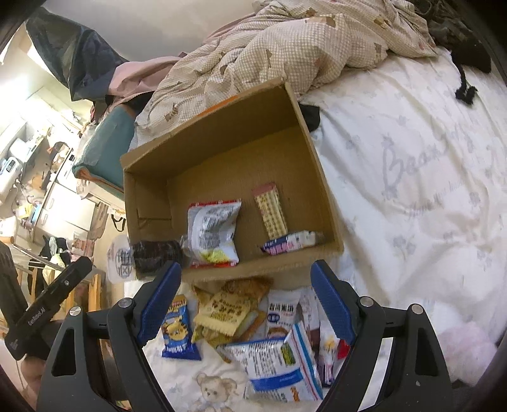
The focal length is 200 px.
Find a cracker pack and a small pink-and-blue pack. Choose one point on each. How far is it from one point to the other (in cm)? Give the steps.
Cracker pack: at (227, 309), depth ≈ 21.6 cm
Small pink-and-blue pack: at (290, 242), depth ≈ 23.8 cm
Difference in the image plane ≈ 11.1 cm
Depth difference = 23.8 - 21.6 = 2.2 cm
Distance = sqrt(difference in the image plane^2 + depth difference^2) = sqrt(11.1^2 + 2.2^2) = 11.3 cm
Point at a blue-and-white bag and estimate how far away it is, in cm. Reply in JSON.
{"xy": [276, 361], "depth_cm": 15.3}
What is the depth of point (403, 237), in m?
0.167
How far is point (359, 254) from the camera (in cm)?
19.8
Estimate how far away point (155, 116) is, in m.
0.612
